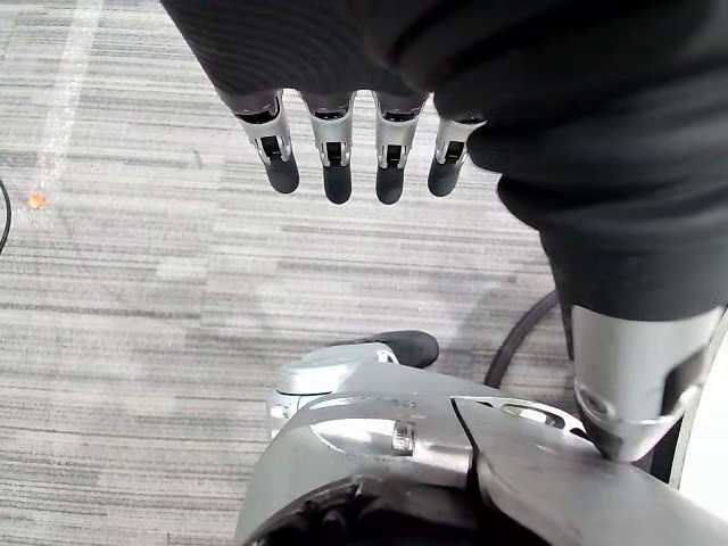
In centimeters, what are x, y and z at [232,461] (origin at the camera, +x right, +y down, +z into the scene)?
(-21.8, 27.5, 53.1)

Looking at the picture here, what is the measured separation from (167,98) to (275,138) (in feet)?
2.031

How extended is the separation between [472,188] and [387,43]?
59.0cm

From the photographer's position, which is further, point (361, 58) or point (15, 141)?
point (15, 141)

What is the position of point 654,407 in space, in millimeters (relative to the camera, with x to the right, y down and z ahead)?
(72, 32, 88)

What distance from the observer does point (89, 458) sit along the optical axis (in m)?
0.531

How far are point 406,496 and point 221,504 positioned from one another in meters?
0.578

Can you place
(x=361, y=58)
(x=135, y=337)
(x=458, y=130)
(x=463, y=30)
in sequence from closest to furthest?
(x=463, y=30), (x=361, y=58), (x=458, y=130), (x=135, y=337)

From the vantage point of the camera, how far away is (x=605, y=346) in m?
0.084

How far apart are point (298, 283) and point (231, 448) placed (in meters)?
0.276

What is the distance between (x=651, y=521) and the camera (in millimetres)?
71

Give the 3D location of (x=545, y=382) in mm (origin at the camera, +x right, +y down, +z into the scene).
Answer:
(281, 163, 562)

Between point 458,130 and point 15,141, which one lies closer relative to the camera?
point 458,130

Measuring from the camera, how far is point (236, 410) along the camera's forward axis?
542mm

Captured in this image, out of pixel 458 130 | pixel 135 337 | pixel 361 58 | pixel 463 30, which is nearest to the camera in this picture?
pixel 463 30

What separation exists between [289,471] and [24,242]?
2.432 ft

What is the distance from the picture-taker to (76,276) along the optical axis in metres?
0.563

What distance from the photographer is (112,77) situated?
0.609m

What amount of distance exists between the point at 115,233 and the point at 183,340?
216 mm

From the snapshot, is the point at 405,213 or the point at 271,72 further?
the point at 405,213

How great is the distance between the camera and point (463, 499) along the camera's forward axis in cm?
8.1

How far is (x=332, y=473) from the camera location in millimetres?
86

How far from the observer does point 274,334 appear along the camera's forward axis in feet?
1.840
